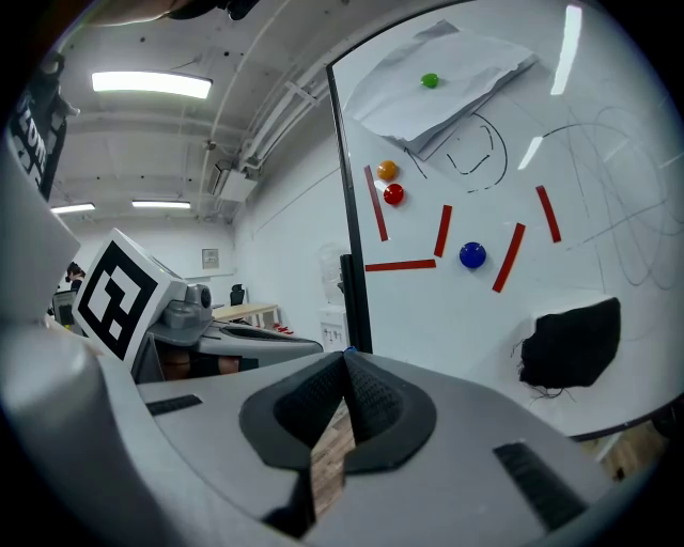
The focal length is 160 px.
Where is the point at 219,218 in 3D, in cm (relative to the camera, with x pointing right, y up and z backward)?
(-372.5, 162.3, -401.3)

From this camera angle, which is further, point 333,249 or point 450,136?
point 333,249

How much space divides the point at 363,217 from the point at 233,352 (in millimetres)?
238

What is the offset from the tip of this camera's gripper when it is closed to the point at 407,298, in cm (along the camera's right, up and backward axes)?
(9.6, 1.7, -10.7)

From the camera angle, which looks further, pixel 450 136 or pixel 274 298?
pixel 274 298

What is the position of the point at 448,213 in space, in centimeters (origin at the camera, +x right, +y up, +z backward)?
(12.8, 7.3, -17.1)

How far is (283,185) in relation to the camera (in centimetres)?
216.1

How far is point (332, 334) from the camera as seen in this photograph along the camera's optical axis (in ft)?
4.098

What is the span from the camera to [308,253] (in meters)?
1.840

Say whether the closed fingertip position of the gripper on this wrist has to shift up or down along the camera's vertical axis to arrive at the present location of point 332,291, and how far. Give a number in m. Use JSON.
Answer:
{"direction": "down", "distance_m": 0.099}

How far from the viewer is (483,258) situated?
0.145 m

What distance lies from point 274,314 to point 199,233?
3.714 m

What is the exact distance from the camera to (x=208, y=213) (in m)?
3.504

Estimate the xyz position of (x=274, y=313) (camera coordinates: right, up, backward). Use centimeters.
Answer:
(-108.3, -64.1, -235.5)

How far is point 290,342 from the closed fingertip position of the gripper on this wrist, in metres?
0.040

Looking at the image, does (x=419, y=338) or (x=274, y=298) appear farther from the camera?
(x=274, y=298)

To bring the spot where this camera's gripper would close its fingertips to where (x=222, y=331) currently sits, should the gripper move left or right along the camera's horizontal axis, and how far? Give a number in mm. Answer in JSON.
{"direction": "left", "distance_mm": 89}

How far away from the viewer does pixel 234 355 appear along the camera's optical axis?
84 mm

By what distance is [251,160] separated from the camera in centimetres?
186.7

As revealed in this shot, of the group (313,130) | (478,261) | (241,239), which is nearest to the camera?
(478,261)

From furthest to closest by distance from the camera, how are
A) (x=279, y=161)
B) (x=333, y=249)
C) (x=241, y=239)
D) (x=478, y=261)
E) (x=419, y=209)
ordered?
(x=241, y=239)
(x=279, y=161)
(x=333, y=249)
(x=419, y=209)
(x=478, y=261)

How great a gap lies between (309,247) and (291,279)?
22.84 inches

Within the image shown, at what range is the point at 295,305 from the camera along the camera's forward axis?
2.084 m

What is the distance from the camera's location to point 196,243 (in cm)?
354.0

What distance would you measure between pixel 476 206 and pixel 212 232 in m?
5.603

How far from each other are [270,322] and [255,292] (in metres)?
1.111

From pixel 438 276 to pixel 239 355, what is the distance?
0.707 feet
